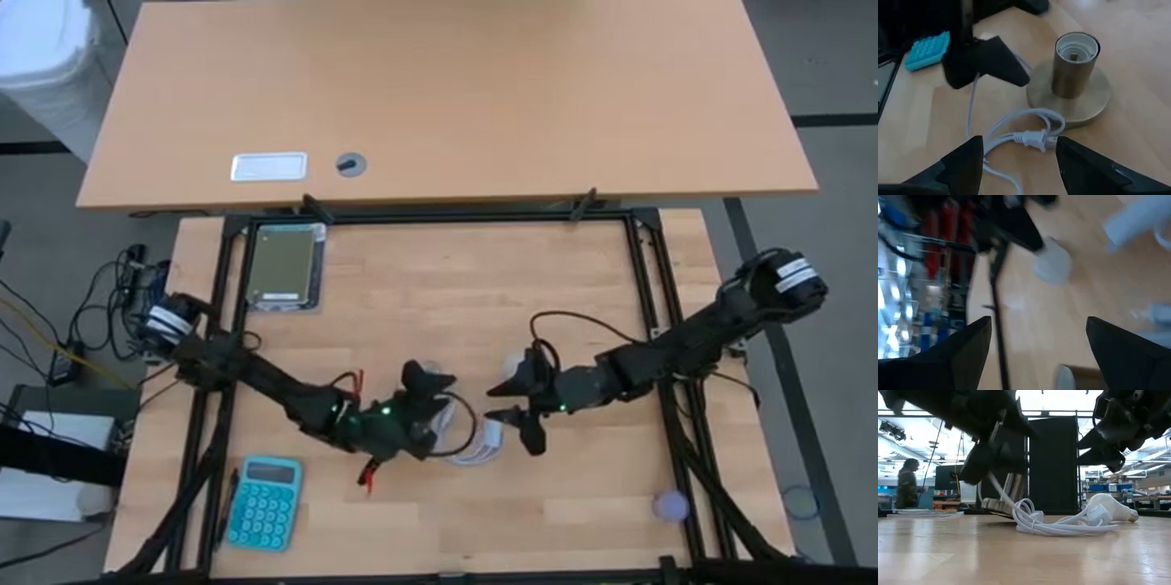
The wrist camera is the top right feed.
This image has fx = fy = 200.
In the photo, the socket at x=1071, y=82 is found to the right of the gripper.
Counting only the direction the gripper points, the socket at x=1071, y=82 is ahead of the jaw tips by 11.7 cm.
